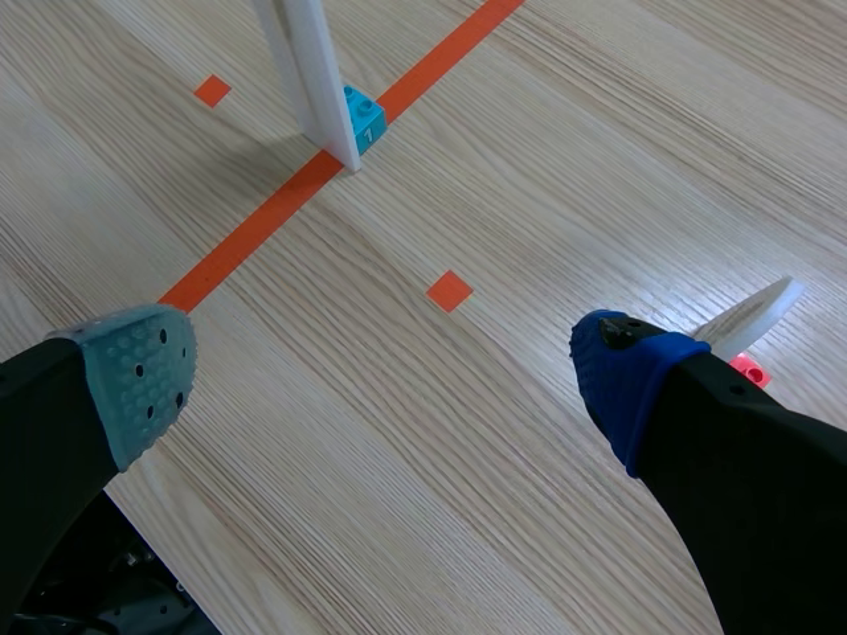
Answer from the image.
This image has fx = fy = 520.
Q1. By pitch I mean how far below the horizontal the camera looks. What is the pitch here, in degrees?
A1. 73

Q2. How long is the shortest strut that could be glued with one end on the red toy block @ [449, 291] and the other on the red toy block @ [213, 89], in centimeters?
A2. 20

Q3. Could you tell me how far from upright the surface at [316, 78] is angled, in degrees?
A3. 2

